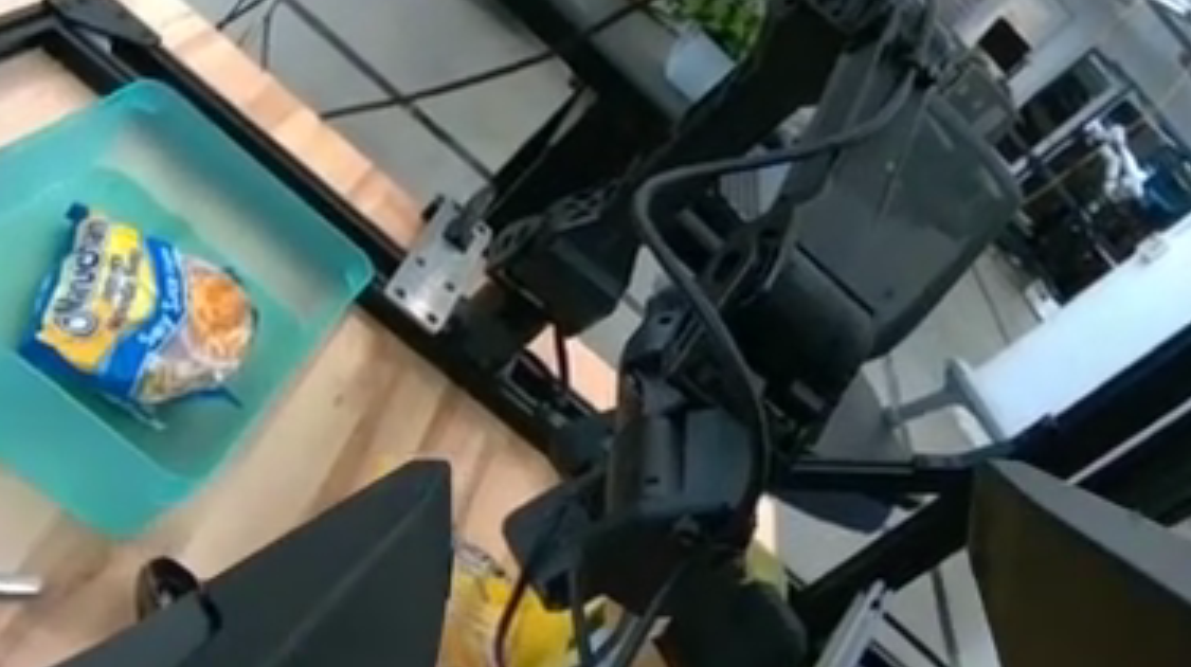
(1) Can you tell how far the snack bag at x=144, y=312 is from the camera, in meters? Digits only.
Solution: 0.553
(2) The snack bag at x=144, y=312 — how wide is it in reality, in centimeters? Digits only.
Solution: 10.6
